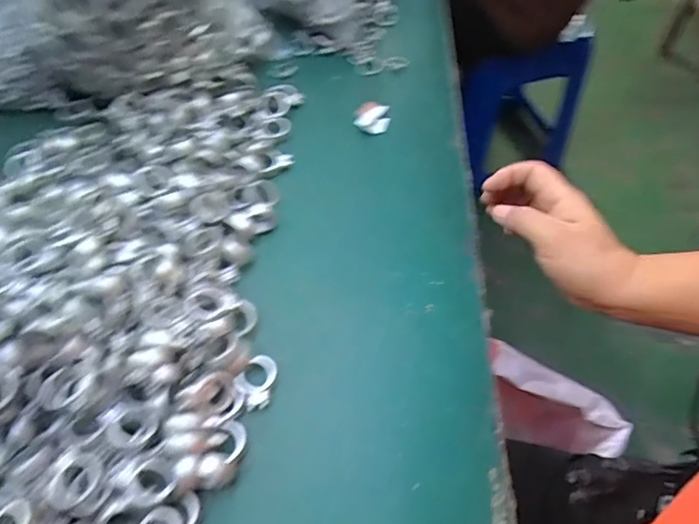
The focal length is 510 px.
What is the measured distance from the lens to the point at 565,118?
3.955ft

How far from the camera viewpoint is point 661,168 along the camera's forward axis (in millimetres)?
1268

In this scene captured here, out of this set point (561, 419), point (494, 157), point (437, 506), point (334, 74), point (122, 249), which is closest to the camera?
point (437, 506)

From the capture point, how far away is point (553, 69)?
101.3 cm

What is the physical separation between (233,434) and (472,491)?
15.3 centimetres

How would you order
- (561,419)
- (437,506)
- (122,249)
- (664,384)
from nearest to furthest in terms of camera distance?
(437,506)
(122,249)
(561,419)
(664,384)

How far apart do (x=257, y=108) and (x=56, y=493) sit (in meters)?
0.354

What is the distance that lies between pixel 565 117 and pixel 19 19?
1.100 metres

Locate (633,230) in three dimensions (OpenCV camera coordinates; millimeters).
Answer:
(769, -86, 1370)

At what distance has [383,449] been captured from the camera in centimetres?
32.8

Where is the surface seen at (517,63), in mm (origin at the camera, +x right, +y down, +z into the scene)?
(331, -391, 998)

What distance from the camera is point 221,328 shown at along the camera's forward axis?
13.66 inches

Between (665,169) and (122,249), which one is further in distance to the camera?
(665,169)

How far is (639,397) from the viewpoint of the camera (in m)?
0.985

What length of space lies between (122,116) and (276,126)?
0.138 m

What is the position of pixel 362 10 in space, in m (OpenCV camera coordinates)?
(0.015, -0.283, 0.570)

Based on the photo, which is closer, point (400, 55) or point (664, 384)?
point (400, 55)

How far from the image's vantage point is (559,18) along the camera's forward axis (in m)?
0.938

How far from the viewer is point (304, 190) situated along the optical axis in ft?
1.491

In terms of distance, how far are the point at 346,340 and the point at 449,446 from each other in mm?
101

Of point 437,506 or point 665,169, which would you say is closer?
point 437,506

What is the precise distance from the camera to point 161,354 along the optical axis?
12.83 inches

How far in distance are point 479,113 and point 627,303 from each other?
2.868ft
